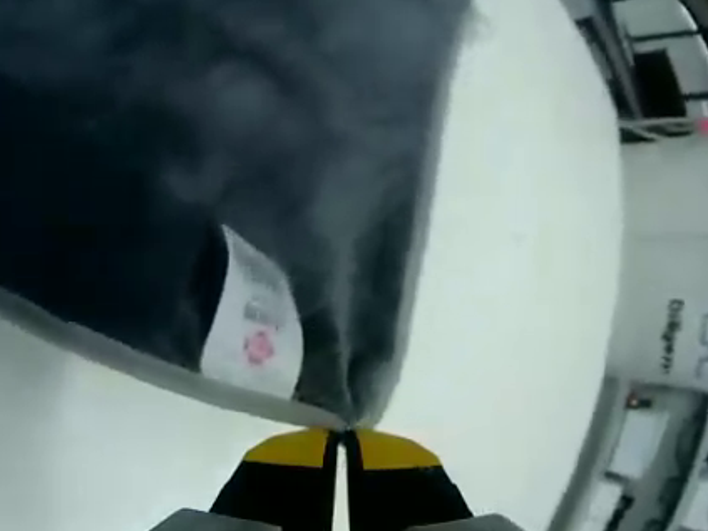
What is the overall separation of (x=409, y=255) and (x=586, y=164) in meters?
0.48

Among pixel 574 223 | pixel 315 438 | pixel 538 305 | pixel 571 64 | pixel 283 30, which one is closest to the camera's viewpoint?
pixel 315 438

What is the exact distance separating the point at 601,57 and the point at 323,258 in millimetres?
2526

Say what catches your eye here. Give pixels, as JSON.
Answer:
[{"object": "white care label", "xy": [250, 325]}]

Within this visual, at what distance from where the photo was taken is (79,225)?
0.10 m

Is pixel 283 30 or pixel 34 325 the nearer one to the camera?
pixel 34 325

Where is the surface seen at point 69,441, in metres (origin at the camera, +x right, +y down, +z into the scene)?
(-0.123, 0.078, 0.103)

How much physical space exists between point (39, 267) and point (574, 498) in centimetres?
259.3

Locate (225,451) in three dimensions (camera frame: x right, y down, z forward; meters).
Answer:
(-0.062, 0.092, 0.150)

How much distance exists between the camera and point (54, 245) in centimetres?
9.5

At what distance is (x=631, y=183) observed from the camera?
1941 millimetres

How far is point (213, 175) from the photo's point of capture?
138mm

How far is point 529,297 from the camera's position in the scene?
1.082 feet

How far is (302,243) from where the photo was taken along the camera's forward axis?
0.558 ft

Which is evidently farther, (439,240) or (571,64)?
(571,64)

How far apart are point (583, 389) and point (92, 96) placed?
73.5 centimetres

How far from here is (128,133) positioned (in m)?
0.11

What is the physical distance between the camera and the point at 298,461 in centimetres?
8.2
